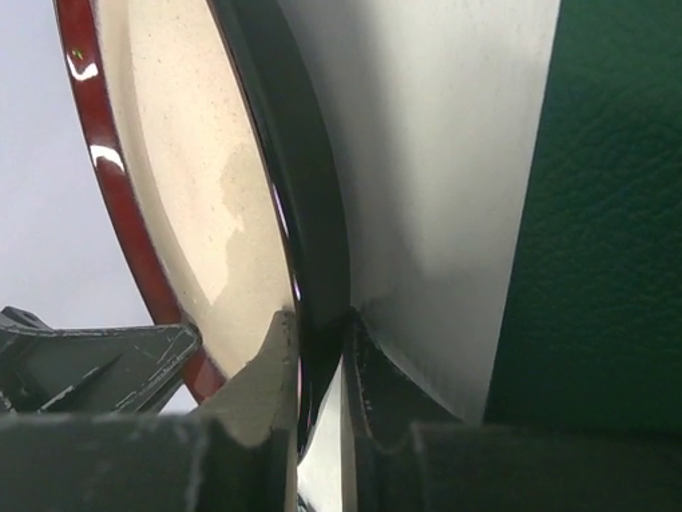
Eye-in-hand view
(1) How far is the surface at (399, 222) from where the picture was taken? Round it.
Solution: 11 centimeters
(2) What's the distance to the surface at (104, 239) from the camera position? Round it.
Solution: 56 centimeters
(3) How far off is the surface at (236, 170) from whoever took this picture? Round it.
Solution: 17 centimeters
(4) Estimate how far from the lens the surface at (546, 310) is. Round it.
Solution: 8 centimeters
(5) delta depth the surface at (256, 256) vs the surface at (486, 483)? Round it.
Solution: 14 centimeters
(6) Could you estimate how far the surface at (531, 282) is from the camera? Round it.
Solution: 8 centimeters
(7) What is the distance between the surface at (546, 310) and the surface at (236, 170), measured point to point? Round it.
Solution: 11 centimeters
